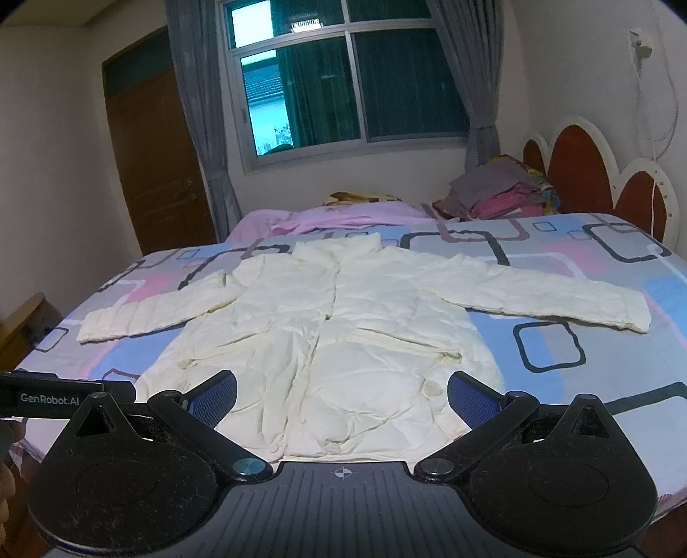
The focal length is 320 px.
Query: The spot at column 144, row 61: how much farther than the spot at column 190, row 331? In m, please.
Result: 1.11 metres
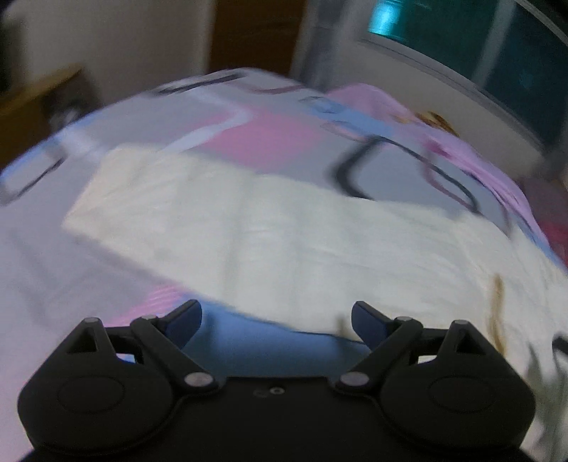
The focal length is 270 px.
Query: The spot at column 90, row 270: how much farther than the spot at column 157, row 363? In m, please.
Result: 0.11 metres
